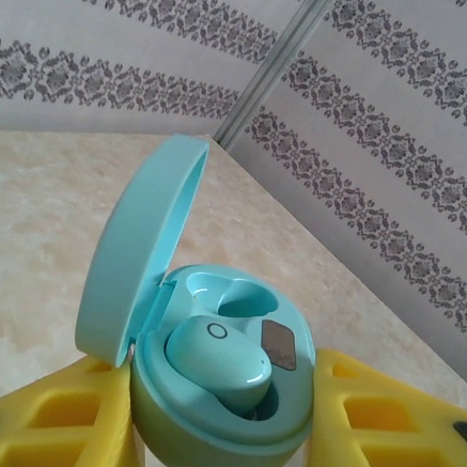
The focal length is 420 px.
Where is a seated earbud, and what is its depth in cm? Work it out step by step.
Pixel: (216, 362)
Endpoints: (176, 328), (266, 392)
Apparent size = √((266 − 176)² + (392 − 328)²) = 110 px
Actual size ≈ 2.1 cm
Distance = focal length × actual size ÷ apparent size = 420 × 2.1 ÷ 110 = 8.0 cm
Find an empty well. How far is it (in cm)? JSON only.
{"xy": [243, 301], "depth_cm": 11.5}
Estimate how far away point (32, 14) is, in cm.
43.8
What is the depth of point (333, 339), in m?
0.567
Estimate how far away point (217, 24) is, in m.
0.665
